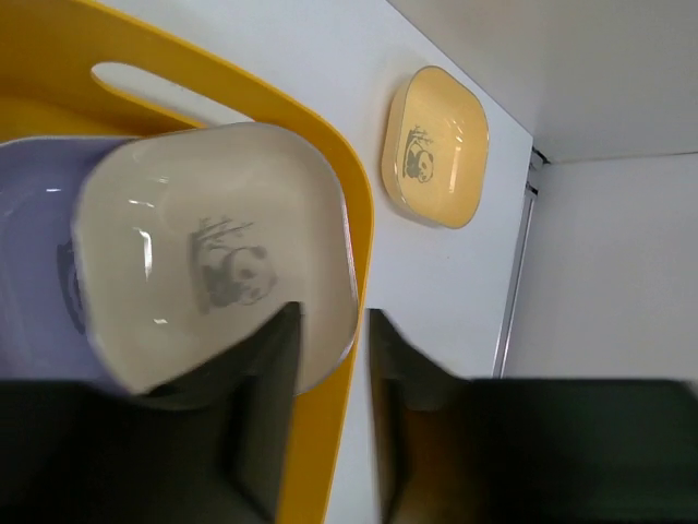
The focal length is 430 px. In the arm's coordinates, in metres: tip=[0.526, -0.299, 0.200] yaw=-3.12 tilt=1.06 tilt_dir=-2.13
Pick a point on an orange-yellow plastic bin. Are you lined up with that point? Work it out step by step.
Orange-yellow plastic bin: pixel (55, 40)
Where the gripper would land if lowered vertically: (263, 300)
Gap right in the image: about -0.064 m
Gap up in the image: about 0.099 m
Image right, in the arm's axes = (cos(yaw), sin(yaw)) = (cos(-3.12), sin(-3.12)) = (-1.000, -0.022)
Image up, in the arm's axes = (-sin(yaw), cos(yaw)) = (0.022, -1.000)
Move = gap right * image right + gap up * image up = -0.064 * (-1.000, -0.022) + 0.099 * (0.022, -1.000) = (0.066, -0.098) m
Goal = tip + move = (0.526, -0.299) + (0.066, -0.098) = (0.592, -0.397) m
Length of the move = sqrt(0.066^2 + (-0.098)^2) = 0.118 m
Lined up (within 0.02 m)? 0.118 >= 0.02, so no
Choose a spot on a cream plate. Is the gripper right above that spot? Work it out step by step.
Cream plate: pixel (207, 228)
Where the gripper would land if lowered vertically: (263, 300)
Gap right in the image: about -0.014 m
Gap up in the image: about 0.029 m
Image right, in the arm's axes = (cos(yaw), sin(yaw)) = (cos(-3.12), sin(-3.12)) = (-1.000, -0.022)
Image up, in the arm's axes = (-sin(yaw), cos(yaw)) = (0.022, -1.000)
Move = gap right * image right + gap up * image up = -0.014 * (-1.000, -0.022) + 0.029 * (0.022, -1.000) = (0.015, -0.029) m
Goal = tip + move = (0.526, -0.299) + (0.015, -0.029) = (0.541, -0.328) m
Length of the move = sqrt(0.015^2 + (-0.029)^2) = 0.033 m
Lined up (within 0.02 m)? 0.033 >= 0.02, so no
